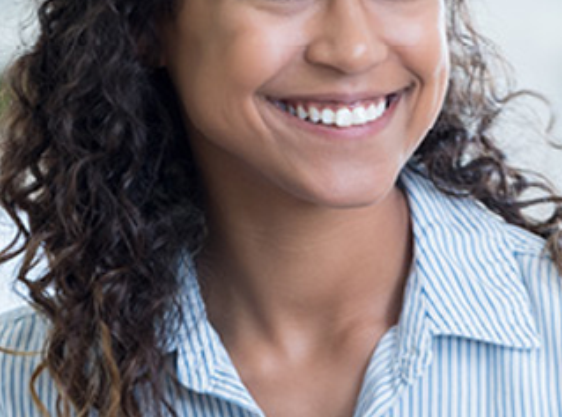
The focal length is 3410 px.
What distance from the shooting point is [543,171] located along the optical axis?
309 cm

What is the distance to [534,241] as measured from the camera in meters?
2.70

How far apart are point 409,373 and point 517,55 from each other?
4704 mm

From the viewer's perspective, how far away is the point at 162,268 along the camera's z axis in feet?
8.84

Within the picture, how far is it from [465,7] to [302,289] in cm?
38

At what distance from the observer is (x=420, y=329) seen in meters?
2.58

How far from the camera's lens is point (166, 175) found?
2767 millimetres

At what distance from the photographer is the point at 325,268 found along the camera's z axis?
104 inches

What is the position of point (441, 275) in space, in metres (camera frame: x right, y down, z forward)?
(0.12, 0.05, 2.61)

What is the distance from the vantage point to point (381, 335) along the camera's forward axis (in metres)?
2.64

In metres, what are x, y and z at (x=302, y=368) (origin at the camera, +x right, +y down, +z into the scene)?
(0.02, 0.12, 2.65)

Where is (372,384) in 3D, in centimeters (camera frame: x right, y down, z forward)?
(7, 13, 257)

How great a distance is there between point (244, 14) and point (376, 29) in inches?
3.9

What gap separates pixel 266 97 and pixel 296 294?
0.20 metres

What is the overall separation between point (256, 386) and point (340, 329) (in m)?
0.08

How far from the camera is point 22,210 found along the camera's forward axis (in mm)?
2820

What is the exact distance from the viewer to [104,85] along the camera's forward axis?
8.81 feet

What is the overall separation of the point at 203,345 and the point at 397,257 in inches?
7.3
